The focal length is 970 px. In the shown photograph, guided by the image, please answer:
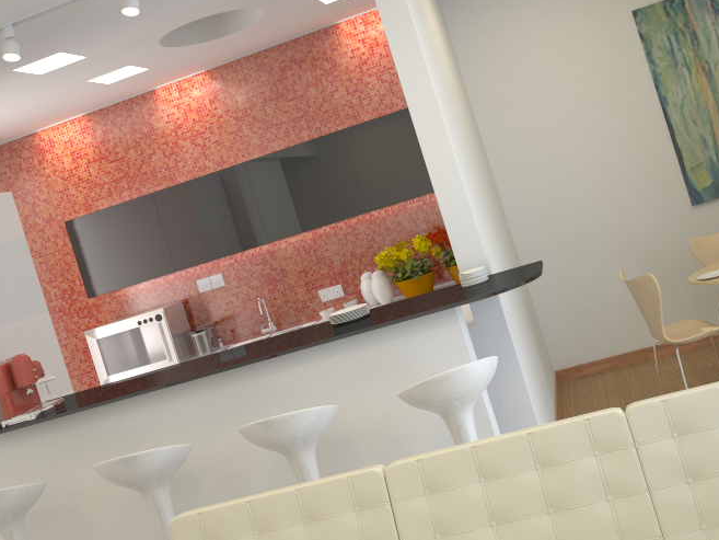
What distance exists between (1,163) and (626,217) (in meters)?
5.21

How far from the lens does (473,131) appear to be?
6.77 meters

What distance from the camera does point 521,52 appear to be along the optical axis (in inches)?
288

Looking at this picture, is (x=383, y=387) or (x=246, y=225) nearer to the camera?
(x=383, y=387)

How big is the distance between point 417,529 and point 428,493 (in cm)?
12

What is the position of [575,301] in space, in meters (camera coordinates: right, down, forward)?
(1.64, 0.24, 7.47)

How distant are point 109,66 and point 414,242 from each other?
2.49 m

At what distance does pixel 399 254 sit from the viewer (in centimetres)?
720

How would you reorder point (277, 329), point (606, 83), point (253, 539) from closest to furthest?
point (253, 539) < point (606, 83) < point (277, 329)

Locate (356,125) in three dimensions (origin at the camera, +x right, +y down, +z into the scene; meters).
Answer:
(-0.02, -1.09, 7.27)

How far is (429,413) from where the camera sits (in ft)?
15.0

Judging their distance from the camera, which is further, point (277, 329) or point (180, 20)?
point (277, 329)

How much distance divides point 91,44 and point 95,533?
2877 mm

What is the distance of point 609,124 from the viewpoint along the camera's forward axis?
7.25m

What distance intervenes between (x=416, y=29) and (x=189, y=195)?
3.12 m

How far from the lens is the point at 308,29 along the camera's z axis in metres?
7.47

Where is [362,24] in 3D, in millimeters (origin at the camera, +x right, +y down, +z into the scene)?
(26, -1921, 7508)

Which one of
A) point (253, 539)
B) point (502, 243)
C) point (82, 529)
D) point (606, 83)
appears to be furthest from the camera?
point (606, 83)

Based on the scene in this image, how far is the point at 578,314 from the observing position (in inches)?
294

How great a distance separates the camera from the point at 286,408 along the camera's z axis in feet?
15.5

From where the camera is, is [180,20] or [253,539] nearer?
[253,539]

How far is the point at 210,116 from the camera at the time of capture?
7.84 meters

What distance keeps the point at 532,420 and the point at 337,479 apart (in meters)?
2.15
